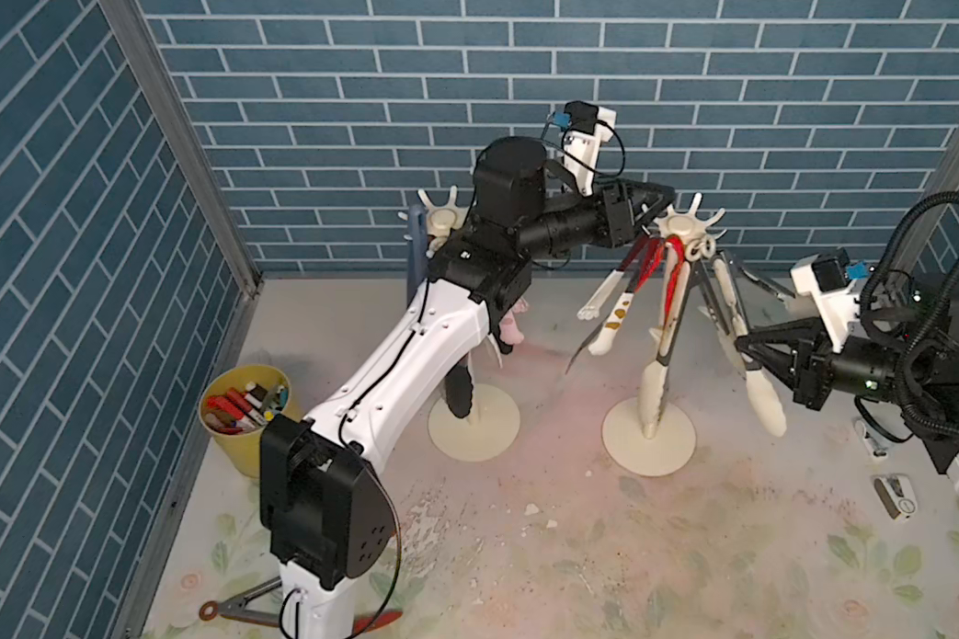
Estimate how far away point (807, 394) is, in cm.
65.7
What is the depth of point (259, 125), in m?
1.020
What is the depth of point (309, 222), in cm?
118.0
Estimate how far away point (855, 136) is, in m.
1.049
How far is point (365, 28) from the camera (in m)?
0.916
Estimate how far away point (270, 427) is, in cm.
51.8
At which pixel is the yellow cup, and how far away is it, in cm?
(237, 377), 91.0 cm
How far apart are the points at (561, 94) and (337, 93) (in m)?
0.328
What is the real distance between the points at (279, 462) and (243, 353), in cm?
68.8
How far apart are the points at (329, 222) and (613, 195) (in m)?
0.676
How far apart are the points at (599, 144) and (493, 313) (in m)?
0.211
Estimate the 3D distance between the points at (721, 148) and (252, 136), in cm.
73.3
